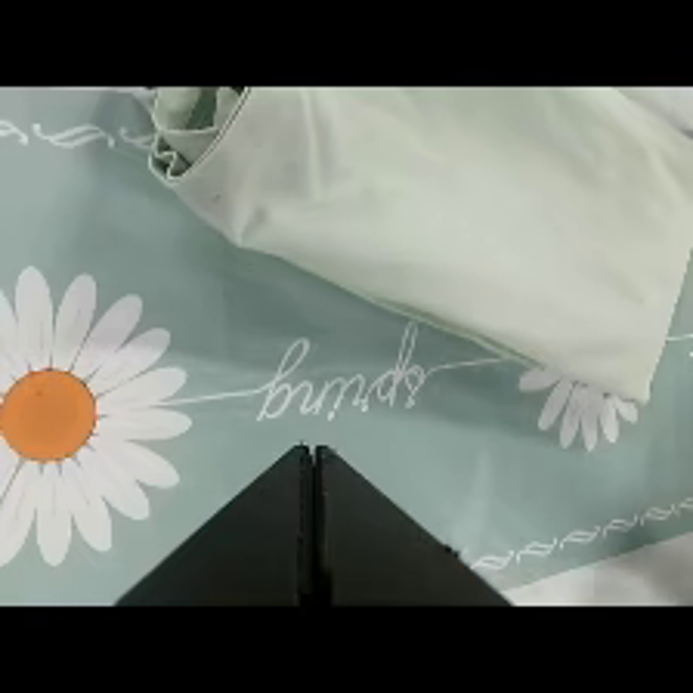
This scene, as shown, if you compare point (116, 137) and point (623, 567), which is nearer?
point (116, 137)

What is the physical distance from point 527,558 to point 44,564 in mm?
266

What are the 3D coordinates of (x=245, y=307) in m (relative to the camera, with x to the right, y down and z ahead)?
(-0.036, -0.024, 0.344)

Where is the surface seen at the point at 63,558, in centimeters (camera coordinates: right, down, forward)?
(-10.8, 8.3, 30.9)

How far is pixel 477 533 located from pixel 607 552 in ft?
0.353

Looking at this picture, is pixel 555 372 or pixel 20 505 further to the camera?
pixel 555 372

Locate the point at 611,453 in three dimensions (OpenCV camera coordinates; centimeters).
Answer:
(17.9, 5.9, 46.2)

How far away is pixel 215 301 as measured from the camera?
1.106 feet

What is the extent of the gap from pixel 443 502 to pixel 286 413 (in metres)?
0.108

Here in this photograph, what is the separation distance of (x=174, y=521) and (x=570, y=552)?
0.249 meters

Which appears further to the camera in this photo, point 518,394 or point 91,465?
point 518,394

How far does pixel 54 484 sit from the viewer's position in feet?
1.004

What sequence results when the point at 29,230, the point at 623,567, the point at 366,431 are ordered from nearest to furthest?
the point at 29,230 → the point at 366,431 → the point at 623,567

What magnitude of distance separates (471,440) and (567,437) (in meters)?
0.073

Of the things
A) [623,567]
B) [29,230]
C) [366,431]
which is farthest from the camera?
[623,567]

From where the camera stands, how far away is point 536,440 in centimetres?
43.2

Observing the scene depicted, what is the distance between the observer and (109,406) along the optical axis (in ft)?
1.037

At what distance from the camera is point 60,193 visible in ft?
0.997

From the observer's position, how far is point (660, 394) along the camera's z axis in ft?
1.581

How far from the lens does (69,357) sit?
1.010 ft

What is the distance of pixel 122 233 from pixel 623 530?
35.4cm

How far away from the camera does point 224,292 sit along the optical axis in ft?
1.113

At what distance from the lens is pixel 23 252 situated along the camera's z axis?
0.298 meters
